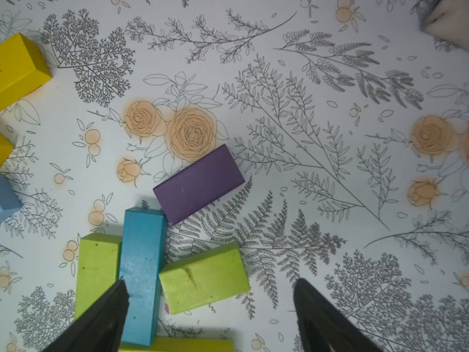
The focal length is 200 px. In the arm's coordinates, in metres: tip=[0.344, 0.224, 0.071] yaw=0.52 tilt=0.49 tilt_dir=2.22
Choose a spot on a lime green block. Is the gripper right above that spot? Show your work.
Lime green block: pixel (203, 277)
Spot straight below the gripper: (213, 255)
Gap right in the picture ~ -0.006 m
Gap up in the picture ~ -0.015 m
Picture right, in the arm's axes = (cos(yaw), sin(yaw)) = (cos(0.52), sin(0.52)) = (0.868, 0.497)
Picture up, in the arm's axes = (-sin(yaw), cos(yaw)) = (-0.497, 0.868)
Move = gap right * picture right + gap up * picture up = -0.006 * (0.868, 0.497) + (-0.015) * (-0.497, 0.868) = (0.002, -0.016) m
Target = tip + move = (0.344, 0.224) + (0.002, -0.016) = (0.346, 0.208) m
Distance to move = sqrt(0.002**2 + (-0.016)**2) = 0.016 m
Lined up (within 0.02 m)? 0.016 < 0.02, so yes
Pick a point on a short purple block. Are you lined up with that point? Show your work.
Short purple block: pixel (198, 183)
Spot straight below the gripper: (213, 255)
Gap right in the picture ~ -0.010 m
Gap up in the picture ~ 0.047 m
Picture right, in the arm's axes = (cos(yaw), sin(yaw)) = (cos(0.52), sin(0.52)) = (0.868, 0.497)
Picture up, in the arm's axes = (-sin(yaw), cos(yaw)) = (-0.497, 0.868)
Move = gap right * picture right + gap up * picture up = -0.010 * (0.868, 0.497) + 0.047 * (-0.497, 0.868) = (-0.032, 0.036) m
Target = tip + move = (0.344, 0.224) + (-0.032, 0.036) = (0.312, 0.260) m
Distance to move = sqrt((-0.032)**2 + 0.036**2) = 0.048 m
Lined up (within 0.02 m)? 0.048 >= 0.02, so no
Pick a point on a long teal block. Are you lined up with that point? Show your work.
Long teal block: pixel (141, 274)
Spot straight below the gripper: (213, 255)
Gap right in the picture ~ -0.052 m
Gap up in the picture ~ -0.015 m
Picture right, in the arm's axes = (cos(yaw), sin(yaw)) = (cos(0.52), sin(0.52)) = (0.868, 0.497)
Picture up, in the arm's axes = (-sin(yaw), cos(yaw)) = (-0.497, 0.868)
Move = gap right * picture right + gap up * picture up = -0.052 * (0.868, 0.497) + (-0.015) * (-0.497, 0.868) = (-0.038, -0.039) m
Target = tip + move = (0.344, 0.224) + (-0.038, -0.039) = (0.306, 0.185) m
Distance to move = sqrt((-0.038)**2 + (-0.039)**2) = 0.054 m
Lined up (within 0.02 m)? 0.054 >= 0.02, so no
